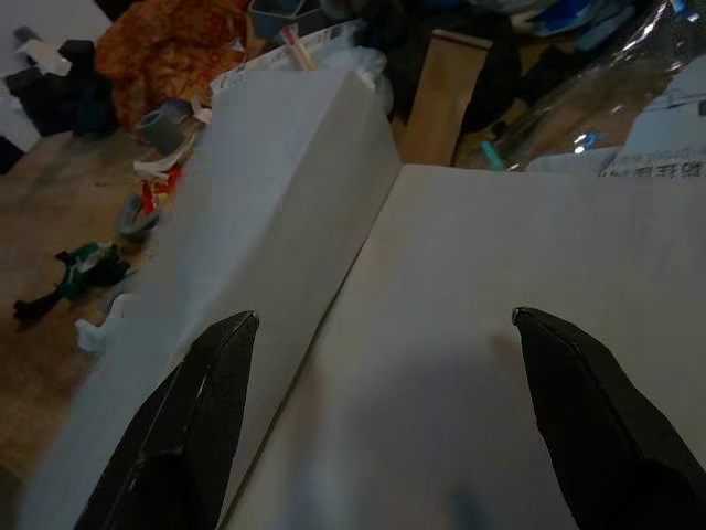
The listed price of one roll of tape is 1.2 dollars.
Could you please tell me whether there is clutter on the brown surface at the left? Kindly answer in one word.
Yes
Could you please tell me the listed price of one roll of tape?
1.2 dollars
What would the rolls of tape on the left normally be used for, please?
Sticking or sealing things
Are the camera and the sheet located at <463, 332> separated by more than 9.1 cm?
Yes.
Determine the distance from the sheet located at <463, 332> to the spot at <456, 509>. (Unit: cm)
Roughly 5.2 cm.
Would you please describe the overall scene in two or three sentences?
Two dark gripper fingers reach in from the bottom of the view over a pale, board-like surface, with a raised white block or box running along its left side. Beyond it is a dim, cluttered area with crumpled orange material, a flat piece of wood and clear plastic wrapping. More small odds and ends lie on a brown surface to the left.
